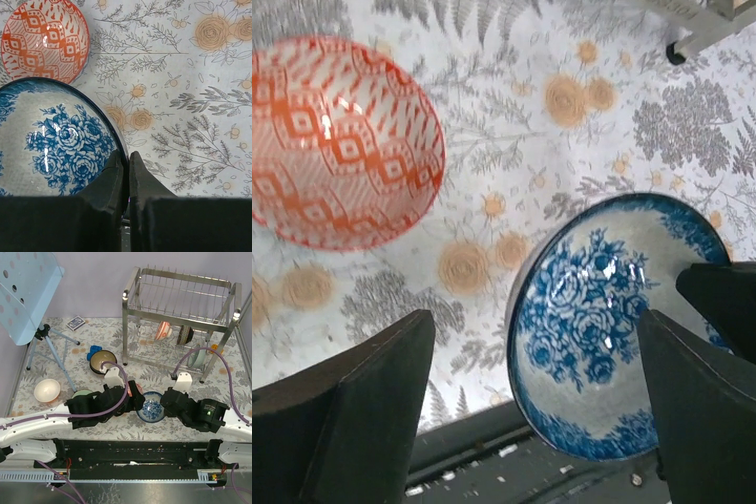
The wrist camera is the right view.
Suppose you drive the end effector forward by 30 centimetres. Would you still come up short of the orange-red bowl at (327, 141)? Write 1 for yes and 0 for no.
0
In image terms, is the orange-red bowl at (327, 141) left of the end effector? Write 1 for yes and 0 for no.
1
